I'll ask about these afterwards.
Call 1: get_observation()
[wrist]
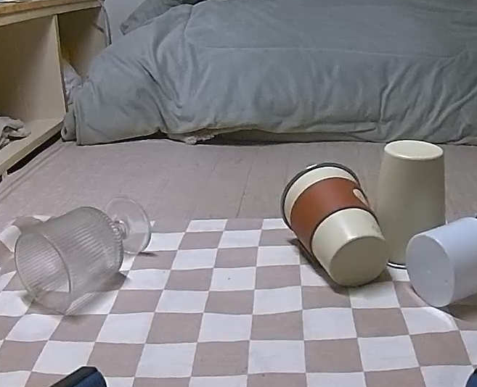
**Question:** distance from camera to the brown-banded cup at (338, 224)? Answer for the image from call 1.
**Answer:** 450 mm

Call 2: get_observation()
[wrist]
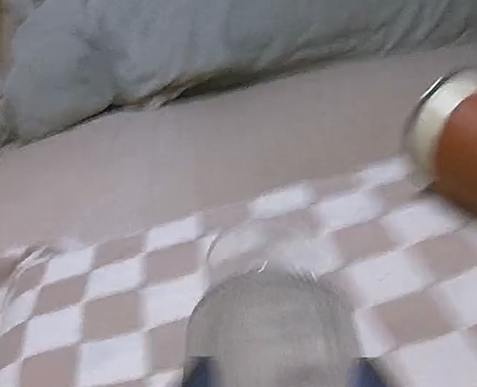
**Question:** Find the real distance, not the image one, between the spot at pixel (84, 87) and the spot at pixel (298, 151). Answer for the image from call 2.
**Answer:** 420 mm

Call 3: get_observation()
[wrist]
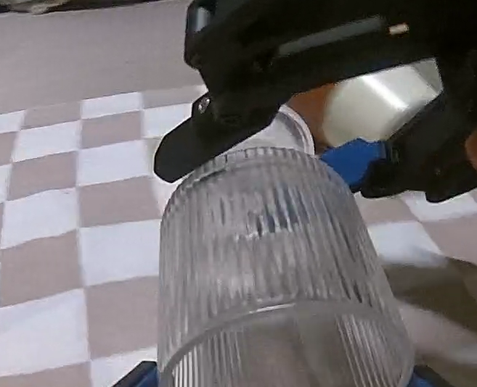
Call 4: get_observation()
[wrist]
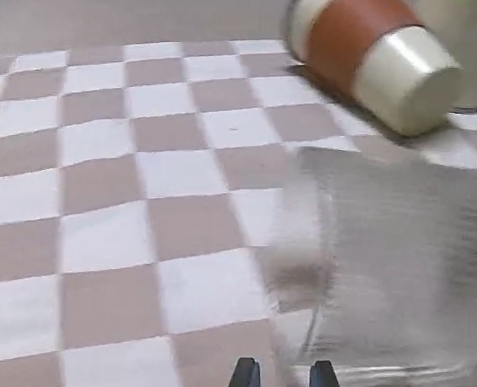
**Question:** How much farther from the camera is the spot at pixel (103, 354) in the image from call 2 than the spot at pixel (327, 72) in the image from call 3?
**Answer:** 148 mm

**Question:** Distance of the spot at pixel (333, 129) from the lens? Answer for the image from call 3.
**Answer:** 277 mm

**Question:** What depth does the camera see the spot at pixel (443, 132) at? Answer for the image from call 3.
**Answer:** 173 mm

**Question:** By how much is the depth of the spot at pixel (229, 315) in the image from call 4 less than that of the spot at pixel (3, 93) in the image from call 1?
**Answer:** 1014 mm

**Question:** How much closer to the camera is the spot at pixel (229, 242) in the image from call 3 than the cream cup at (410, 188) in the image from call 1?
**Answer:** 327 mm

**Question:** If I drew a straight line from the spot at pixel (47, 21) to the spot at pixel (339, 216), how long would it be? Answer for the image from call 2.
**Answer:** 737 mm

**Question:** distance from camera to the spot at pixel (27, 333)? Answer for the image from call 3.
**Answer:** 197 mm

